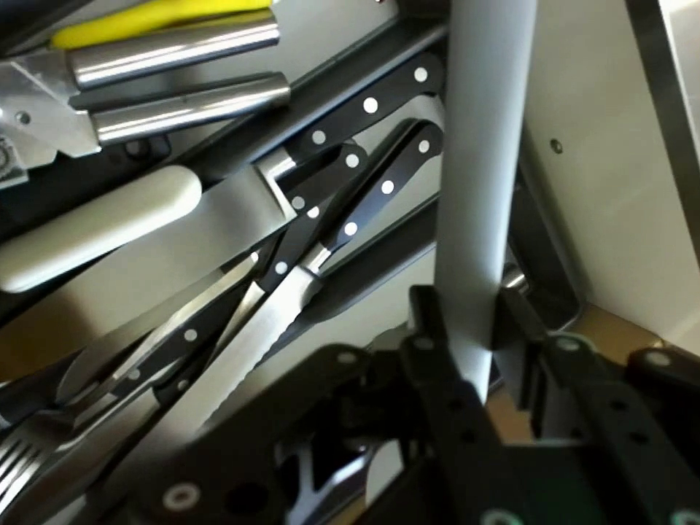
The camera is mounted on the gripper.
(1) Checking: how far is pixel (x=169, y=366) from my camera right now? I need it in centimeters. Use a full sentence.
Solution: The depth of pixel (x=169, y=366) is 32.0 cm.
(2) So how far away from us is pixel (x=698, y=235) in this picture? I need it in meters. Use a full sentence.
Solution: From where the picture was taken, pixel (x=698, y=235) is about 0.255 m away.
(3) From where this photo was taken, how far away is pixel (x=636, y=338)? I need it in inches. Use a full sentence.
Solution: Pixel (x=636, y=338) lies at roughly 13.0 in from the camera.
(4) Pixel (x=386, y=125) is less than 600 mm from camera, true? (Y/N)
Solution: Y
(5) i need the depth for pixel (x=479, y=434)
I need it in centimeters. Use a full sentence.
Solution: In this image, the depth of pixel (x=479, y=434) is roughly 8.9 cm.
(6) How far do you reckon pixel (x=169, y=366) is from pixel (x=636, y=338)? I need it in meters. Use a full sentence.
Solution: The distance of pixel (x=169, y=366) from pixel (x=636, y=338) is about 0.288 m.
